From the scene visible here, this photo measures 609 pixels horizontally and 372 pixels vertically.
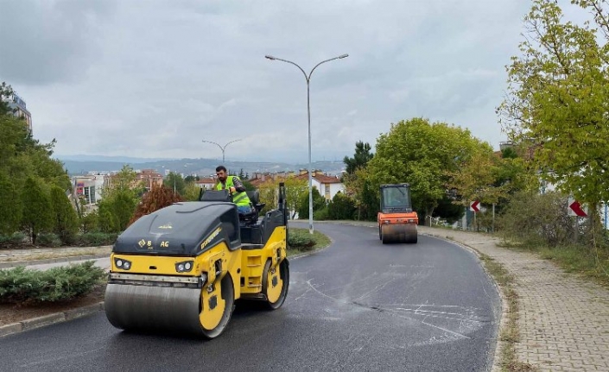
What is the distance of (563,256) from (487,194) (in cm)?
1807

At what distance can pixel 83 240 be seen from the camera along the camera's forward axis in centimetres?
2133

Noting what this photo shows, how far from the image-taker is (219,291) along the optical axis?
6.68 meters

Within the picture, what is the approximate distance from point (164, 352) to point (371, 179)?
36939 mm

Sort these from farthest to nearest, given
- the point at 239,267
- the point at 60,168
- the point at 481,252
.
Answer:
the point at 60,168
the point at 481,252
the point at 239,267

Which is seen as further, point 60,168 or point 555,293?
point 60,168

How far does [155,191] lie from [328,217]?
43.3m

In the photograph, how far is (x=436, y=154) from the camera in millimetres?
39250

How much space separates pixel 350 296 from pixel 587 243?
364 inches

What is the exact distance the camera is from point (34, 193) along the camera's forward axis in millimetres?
20094

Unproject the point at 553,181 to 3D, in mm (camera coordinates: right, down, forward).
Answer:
(5446, -95, 11703)

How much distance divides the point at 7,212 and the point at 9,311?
13807 millimetres

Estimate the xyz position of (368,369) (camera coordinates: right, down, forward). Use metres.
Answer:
(0.67, 1.92, 5.58)

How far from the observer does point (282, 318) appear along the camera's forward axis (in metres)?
7.89

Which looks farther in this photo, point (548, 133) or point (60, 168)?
point (60, 168)

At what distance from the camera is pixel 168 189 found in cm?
1881

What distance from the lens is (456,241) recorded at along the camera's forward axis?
25000 millimetres

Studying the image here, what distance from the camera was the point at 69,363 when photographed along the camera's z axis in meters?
5.54

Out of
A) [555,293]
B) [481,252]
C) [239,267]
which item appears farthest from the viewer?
[481,252]

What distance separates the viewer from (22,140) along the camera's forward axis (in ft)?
128

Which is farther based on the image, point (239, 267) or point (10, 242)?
point (10, 242)

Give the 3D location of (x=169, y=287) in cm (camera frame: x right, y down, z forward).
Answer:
(-152, 115, 602)

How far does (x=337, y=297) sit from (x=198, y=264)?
4.26 metres
